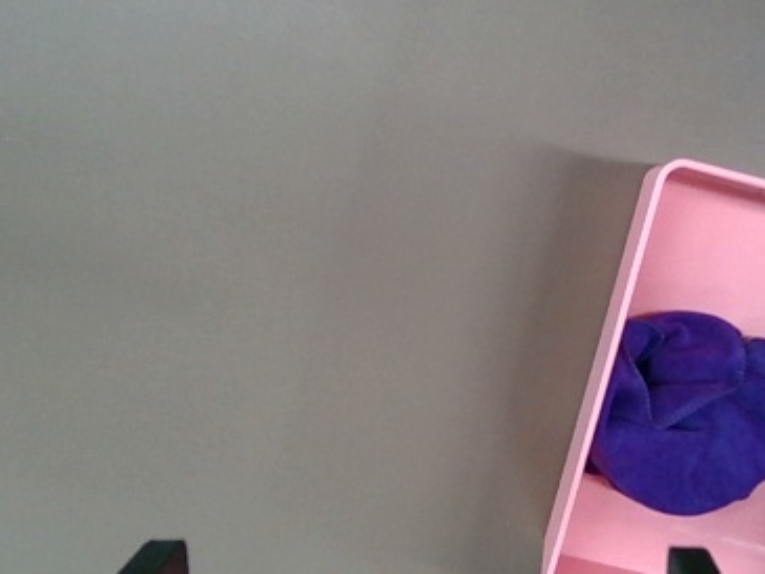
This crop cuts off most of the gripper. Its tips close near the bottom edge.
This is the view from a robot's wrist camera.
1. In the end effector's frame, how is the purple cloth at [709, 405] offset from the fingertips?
162 mm to the right; 77 mm down; 374 mm forward.
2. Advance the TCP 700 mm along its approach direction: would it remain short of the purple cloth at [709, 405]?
No.
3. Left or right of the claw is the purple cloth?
Right.
